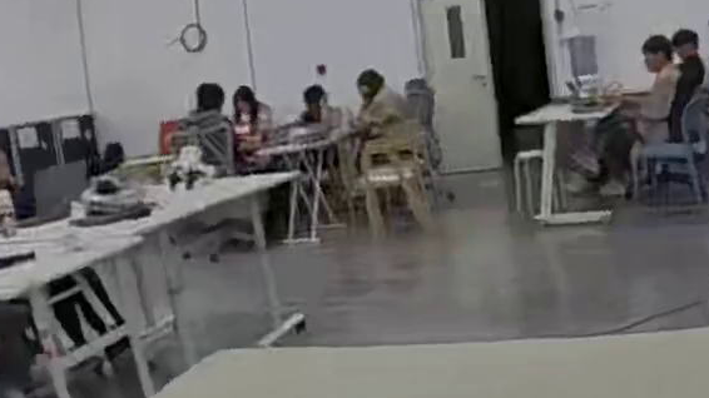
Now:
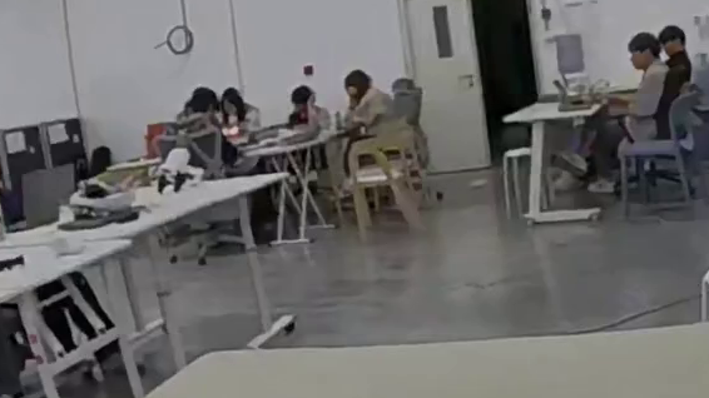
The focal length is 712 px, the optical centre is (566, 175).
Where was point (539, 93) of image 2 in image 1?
[551, 94]
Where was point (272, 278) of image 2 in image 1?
[283, 276]
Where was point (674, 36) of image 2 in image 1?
[687, 40]
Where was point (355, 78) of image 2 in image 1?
[367, 77]
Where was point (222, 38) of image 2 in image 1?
[235, 36]
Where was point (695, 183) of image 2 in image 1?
[707, 186]
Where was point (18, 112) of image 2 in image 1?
[30, 107]
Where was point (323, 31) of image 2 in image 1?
[336, 31]
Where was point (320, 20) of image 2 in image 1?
[333, 20]
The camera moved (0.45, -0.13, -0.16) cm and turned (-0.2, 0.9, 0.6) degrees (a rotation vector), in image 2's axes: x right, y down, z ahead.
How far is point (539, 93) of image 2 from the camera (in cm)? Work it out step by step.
In image 1: (551, 94)
Lens distortion: small
With the camera's turn undone = (551, 94) rotated by (0.2, -0.9, -0.6) degrees = (539, 92)
Disparity in y = 92 - 93 = -1 px, too small to triangulate
Estimated depth ≈ 728.1 cm
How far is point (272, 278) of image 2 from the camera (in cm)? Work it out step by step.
In image 1: (283, 276)
Lens distortion: too large to triangulate
Estimated depth ≈ 419.6 cm
